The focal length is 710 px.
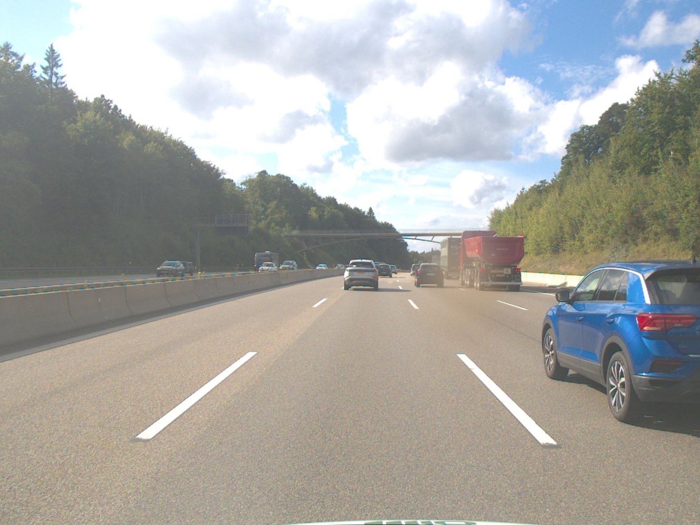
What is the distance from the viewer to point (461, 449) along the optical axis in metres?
5.86

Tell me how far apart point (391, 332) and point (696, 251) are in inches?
1191

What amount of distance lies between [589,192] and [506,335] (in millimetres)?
57251

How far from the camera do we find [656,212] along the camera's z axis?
46501 millimetres

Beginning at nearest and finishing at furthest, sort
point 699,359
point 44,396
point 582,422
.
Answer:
point 699,359 → point 582,422 → point 44,396

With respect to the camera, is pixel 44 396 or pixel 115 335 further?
pixel 115 335

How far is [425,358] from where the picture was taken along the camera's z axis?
37.4ft

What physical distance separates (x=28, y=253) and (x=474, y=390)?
215 ft

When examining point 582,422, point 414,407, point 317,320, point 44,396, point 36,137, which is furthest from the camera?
point 36,137

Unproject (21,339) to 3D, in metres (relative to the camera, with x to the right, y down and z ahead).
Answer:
(-5.82, 1.29, 12.82)

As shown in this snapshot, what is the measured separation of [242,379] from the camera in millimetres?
9203

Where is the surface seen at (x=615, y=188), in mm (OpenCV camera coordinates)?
(23180, -6113, 60571)

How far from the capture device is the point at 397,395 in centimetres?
811

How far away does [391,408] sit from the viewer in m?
7.47

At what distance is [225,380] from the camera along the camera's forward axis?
9196mm

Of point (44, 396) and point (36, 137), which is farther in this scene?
point (36, 137)

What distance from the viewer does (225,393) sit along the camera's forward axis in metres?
8.26

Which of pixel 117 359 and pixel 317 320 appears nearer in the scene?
pixel 117 359

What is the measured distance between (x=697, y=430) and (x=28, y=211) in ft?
241

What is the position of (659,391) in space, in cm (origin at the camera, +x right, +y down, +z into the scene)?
(271, 108, 609)

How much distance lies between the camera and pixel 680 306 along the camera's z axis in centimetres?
580

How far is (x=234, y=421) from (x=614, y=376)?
3.80 meters

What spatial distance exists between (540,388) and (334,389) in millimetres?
2521
